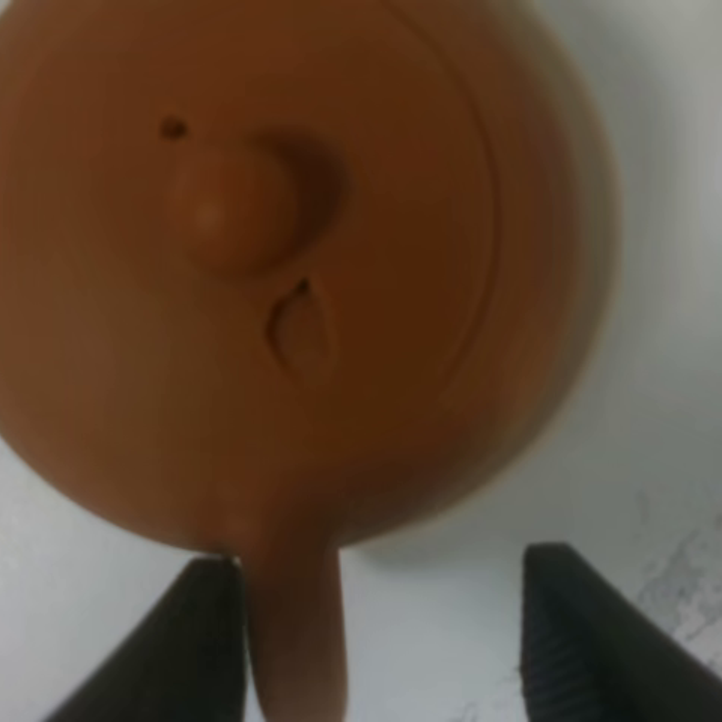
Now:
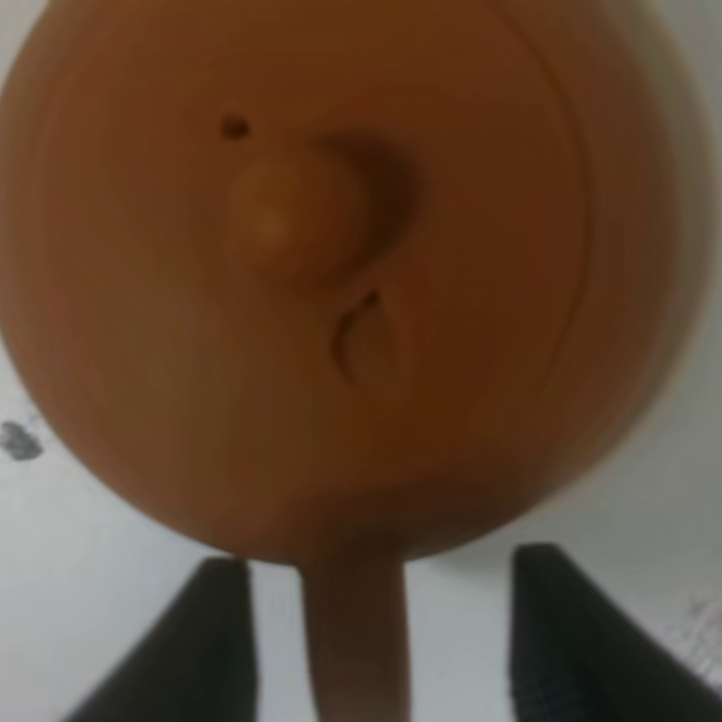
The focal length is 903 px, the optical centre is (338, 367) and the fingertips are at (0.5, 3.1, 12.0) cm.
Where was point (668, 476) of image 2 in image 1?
[581, 472]
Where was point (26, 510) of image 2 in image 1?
out of view
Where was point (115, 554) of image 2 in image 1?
[55, 565]
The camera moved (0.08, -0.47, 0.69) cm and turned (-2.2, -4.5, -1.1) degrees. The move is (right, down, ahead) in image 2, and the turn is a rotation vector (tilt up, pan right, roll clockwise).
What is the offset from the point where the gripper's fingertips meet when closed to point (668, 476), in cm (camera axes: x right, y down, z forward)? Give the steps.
Match in image 1: (581, 472)
Lens distortion: small
Without the rotation = (581, 472) rotated by (2.2, 4.5, 1.1) degrees = (656, 445)
Parallax in y = 445 - 476 = -31 px
Pixels from centre = 445 - 367 = 78 px
Depth = (focal length * move down - pixels from centre * move ahead) / parallax = (903 * (-0.47) - 78 * 0.69) / (-31) = (-424.41 - 53.82) / (-31) = -478.23 / (-31) = 15.4 cm
Right of the camera = (x - centre x) * depth / focal length = (668 - 338) * 15.4 / 903 = 5.6 cm
Down from the camera = (y - centre y) * depth / focal length = (476 - 367) * 15.4 / 903 = 1.9 cm
From the fingertips = (right, down, depth) - fingertips = (5.6, 1.9, 15.4) - (0.5, 3.1, 12.0) = (5.1, -1.2, 3.4) cm
Between the fingers? no
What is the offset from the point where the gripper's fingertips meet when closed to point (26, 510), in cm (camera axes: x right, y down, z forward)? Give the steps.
Match in image 1: out of view, so can't triangulate
Estimated depth: about 17.3 cm
Right of the camera = (x - centre x) * depth / focal length = (26 - 338) * 17.3 / 903 = -6.0 cm
Down from the camera = (y - centre y) * depth / focal length = (510 - 367) * 17.3 / 903 = 2.7 cm
From the fingertips = (right, down, depth) - fingertips = (-6.0, 2.7, 17.3) - (0.5, 3.1, 12.0) = (-6.5, -0.4, 5.3) cm
Between the fingers? no
